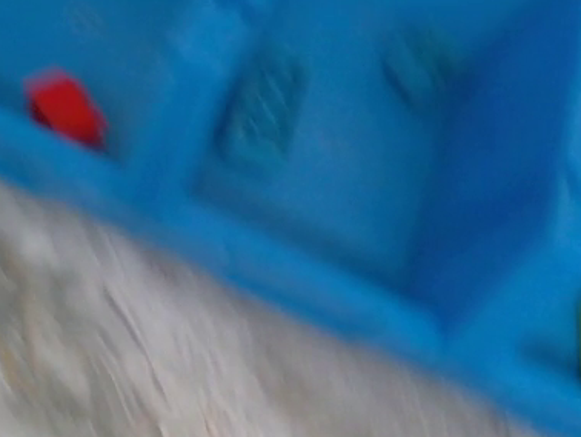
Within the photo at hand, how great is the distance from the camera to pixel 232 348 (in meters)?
0.288

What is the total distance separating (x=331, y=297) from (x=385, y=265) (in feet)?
0.269

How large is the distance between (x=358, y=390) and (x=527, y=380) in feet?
0.255

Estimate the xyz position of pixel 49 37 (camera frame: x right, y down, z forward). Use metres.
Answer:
(-0.127, -0.096, 0.316)

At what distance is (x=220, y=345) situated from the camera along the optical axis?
286mm

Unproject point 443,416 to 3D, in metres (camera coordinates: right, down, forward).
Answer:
(0.079, 0.102, 0.314)

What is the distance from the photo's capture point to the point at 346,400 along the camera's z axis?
298 mm

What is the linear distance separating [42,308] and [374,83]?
235 millimetres

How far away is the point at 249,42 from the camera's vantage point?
0.753 ft

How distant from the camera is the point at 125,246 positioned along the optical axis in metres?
0.288

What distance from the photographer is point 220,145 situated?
0.315 m

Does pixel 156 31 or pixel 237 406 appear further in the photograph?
pixel 156 31

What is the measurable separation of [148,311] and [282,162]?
0.103m

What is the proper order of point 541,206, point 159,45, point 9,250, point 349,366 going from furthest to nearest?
1. point 159,45
2. point 349,366
3. point 9,250
4. point 541,206

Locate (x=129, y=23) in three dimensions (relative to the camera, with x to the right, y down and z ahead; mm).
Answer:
(-89, -108, 337)

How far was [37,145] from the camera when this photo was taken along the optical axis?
0.234 m

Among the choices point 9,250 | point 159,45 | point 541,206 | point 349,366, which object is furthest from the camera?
point 159,45

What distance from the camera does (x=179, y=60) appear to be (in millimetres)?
208

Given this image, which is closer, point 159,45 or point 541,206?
point 541,206

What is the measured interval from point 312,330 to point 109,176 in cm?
13.2

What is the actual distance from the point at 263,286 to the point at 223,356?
0.044m

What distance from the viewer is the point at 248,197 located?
31.8 cm

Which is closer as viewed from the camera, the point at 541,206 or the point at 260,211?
the point at 541,206
